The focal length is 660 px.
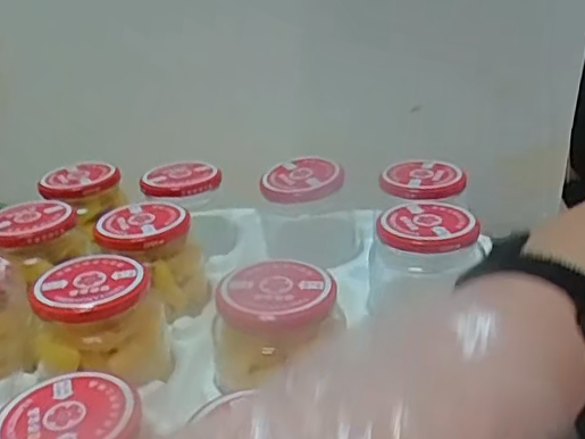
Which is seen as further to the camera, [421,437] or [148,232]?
[148,232]

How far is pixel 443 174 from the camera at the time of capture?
542 mm

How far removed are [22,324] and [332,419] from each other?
294 mm

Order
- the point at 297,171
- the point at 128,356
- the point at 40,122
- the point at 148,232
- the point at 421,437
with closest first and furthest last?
1. the point at 421,437
2. the point at 128,356
3. the point at 148,232
4. the point at 297,171
5. the point at 40,122

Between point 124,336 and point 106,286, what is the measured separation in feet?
0.109

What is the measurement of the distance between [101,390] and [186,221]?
0.596ft

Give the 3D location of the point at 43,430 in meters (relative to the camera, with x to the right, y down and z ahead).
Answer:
(-0.117, 0.099, 0.310)

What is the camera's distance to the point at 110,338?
15.82 inches

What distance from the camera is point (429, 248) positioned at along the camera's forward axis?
17.16 inches

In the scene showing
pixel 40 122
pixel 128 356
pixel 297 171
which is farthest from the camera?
pixel 40 122

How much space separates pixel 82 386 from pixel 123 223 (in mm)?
178

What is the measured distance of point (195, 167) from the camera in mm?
602

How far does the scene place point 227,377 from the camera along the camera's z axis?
392 mm

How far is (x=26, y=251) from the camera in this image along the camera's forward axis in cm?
50.0

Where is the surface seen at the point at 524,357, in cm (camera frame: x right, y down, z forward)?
(7.1, 4.2, 20.0)

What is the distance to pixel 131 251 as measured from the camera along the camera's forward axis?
0.473 m

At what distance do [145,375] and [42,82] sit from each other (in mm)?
443

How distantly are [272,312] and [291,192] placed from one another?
0.586 feet

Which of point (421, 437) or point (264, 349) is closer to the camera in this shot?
point (421, 437)

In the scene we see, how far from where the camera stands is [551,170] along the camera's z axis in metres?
0.766

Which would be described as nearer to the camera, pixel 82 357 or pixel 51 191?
pixel 82 357

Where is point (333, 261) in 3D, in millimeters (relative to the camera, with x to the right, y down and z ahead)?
(37, 38, 600)

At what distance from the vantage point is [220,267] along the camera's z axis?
0.557 metres
